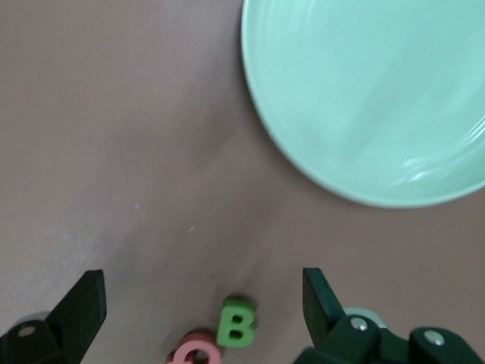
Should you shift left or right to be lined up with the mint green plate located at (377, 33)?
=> Right, as far as I can tell.
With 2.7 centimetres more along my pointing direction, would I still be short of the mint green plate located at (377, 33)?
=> Yes
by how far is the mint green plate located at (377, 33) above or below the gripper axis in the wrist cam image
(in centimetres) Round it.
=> It's 12 centimetres up.
